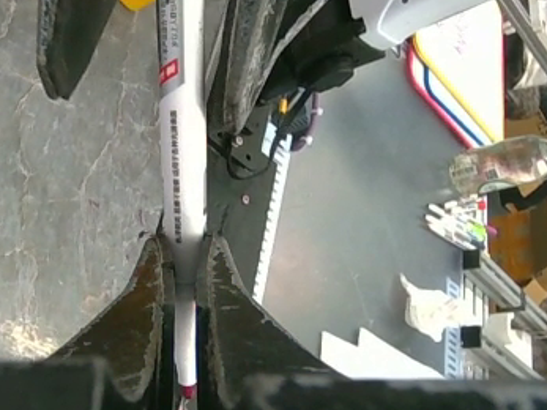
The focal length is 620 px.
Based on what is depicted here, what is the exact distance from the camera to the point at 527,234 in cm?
261.6

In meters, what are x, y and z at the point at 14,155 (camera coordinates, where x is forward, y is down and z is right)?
(0.402, -0.033, -0.176)

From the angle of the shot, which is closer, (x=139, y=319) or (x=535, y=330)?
(x=139, y=319)

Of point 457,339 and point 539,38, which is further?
point 539,38

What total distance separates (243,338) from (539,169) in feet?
2.801

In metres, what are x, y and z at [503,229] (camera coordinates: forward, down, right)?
(2.688, 0.096, 0.938)

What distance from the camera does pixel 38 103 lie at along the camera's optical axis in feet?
1.392

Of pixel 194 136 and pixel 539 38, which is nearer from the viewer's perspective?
pixel 194 136

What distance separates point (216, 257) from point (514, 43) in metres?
1.568

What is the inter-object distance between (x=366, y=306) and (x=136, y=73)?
1.195 feet

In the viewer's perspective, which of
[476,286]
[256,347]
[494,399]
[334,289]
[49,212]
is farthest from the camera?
[476,286]

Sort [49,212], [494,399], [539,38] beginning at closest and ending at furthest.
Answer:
1. [494,399]
2. [49,212]
3. [539,38]

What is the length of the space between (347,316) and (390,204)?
18.3 cm

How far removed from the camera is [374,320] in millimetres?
705

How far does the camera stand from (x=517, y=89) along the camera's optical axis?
1.644 metres

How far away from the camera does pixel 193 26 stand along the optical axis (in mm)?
130

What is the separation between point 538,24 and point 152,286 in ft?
4.976

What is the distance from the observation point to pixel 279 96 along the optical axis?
0.603 metres

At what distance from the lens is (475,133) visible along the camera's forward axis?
1.034m

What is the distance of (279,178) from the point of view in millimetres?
625

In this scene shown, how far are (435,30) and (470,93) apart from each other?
0.123 metres

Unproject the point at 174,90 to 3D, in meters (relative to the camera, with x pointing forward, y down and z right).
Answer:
(0.132, -0.025, -0.022)

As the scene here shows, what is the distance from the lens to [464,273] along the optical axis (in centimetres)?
91.2
